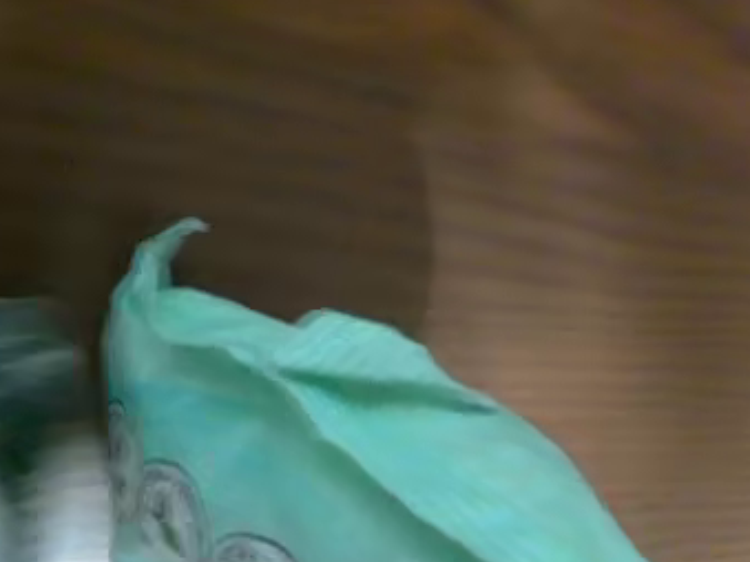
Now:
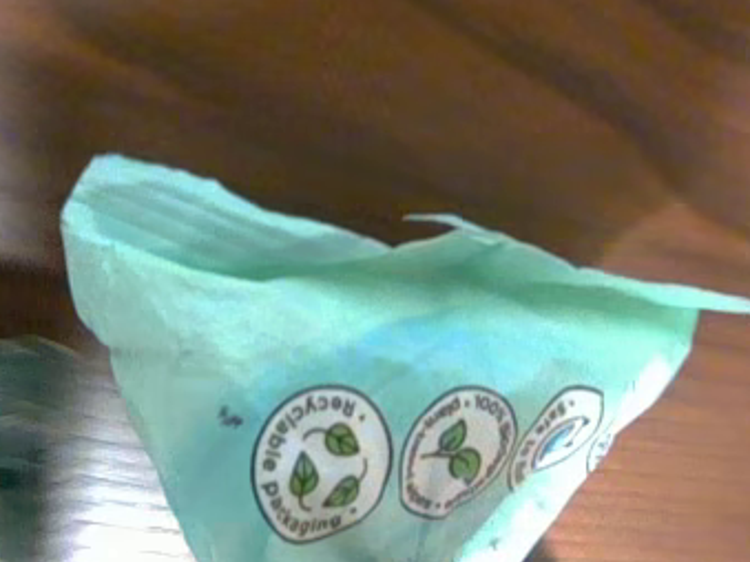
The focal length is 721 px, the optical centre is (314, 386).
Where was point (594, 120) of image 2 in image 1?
[483, 23]
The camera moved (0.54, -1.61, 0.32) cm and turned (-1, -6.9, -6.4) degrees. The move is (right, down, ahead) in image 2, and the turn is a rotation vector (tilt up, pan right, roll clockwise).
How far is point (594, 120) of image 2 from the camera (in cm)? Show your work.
In image 1: (483, 23)
Lens distortion: small
With the camera's turn undone = (483, 23) rotated by (1, 6.9, 6.4) degrees = (622, 19)
Parallax in y = 19 - 120 = -101 px
Pixels from centre = 19 - 386 = -367 px
Depth = (focal length · move down - pixels from centre · move ahead) / parallax = (721 · (-1.61) - (-367) · 0.32) / (-101) = (-1160.81 - (-117.44)) / (-101) = -1043.37 / (-101) = 10.3 cm
